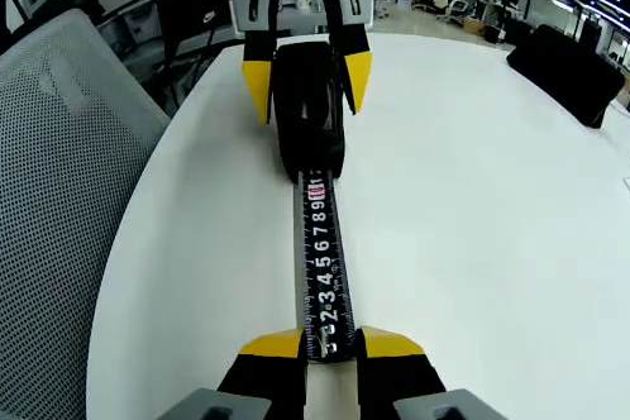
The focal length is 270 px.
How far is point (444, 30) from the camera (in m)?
3.033
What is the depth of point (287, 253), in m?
0.156
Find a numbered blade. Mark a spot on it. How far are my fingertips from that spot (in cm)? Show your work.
Where the fingertips would meet: pixel (331, 327), depth: about 12.5 cm
Numbered blade: pixel (327, 295), depth: about 12.9 cm
Forward = object depth - fingertip depth = 12.9 - 12.5 = 0.4 cm
Right of the fingertips: about -0.2 cm
Down from the fingertips: about -1.6 cm
Total distance = sqrt(forward^2 + right^2 + down^2) = sqrt(0.4^2 + (-0.2)^2 + (-1.6)^2) = 1.7 cm
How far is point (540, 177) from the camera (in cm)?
19.1
